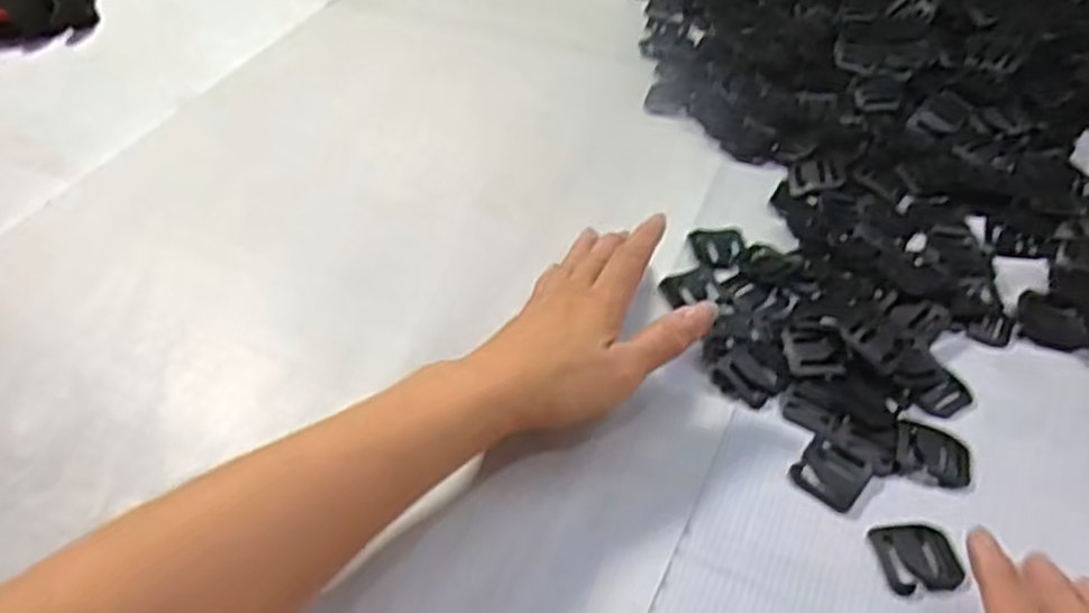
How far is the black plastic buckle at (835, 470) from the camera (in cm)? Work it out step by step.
Endpoints: (801, 456), (861, 494)
Real size ≈ 3.3 cm
Size in the image = √((861 - 801)² + (494 - 456)²) = 71 px
Focal length ≈ 840 px
Distance from the camera = focal length · real size / size in the image = 840 · 3.3 / 71 = 39.0 cm
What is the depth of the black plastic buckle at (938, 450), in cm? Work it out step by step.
Endpoints: (897, 445), (971, 471)
Real size ≈ 3.7 cm
Size in the image = √((971 - 897)² + (471 - 445)²) = 78 px
Distance from the camera = focal length · real size / size in the image = 840 · 3.7 / 78 = 39.8 cm
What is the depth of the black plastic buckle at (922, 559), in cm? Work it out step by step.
Endpoints: (867, 532), (963, 582)
Real size ≈ 4.7 cm
Size in the image = √((963 - 867)² + (582 - 532)²) = 108 px
Distance from the camera = focal length · real size / size in the image = 840 · 4.7 / 108 = 36.6 cm
